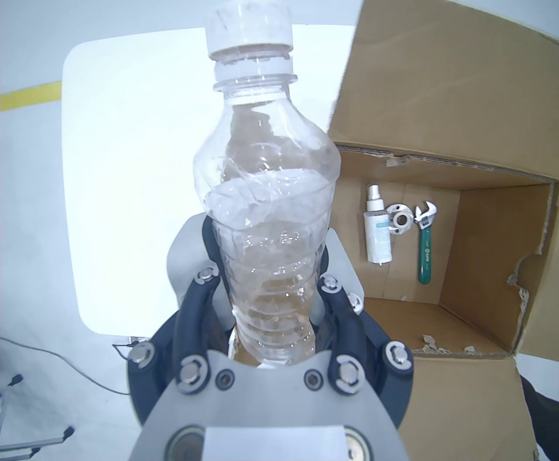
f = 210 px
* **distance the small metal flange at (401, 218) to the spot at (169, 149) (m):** 0.409
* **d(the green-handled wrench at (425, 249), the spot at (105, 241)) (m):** 0.574
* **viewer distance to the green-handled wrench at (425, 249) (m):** 0.314
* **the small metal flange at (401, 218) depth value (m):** 0.301
